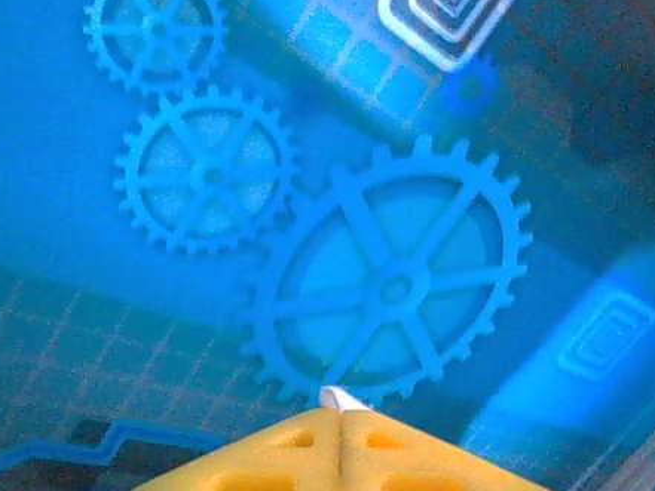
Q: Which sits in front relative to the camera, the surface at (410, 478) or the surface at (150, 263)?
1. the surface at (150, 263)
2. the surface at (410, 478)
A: 2. the surface at (410, 478)
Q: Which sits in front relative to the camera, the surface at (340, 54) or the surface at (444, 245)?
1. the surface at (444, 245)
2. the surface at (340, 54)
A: 2. the surface at (340, 54)
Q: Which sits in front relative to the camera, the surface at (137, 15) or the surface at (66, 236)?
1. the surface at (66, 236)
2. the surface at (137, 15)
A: 2. the surface at (137, 15)
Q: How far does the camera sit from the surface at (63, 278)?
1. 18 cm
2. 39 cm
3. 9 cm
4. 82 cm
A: 2. 39 cm
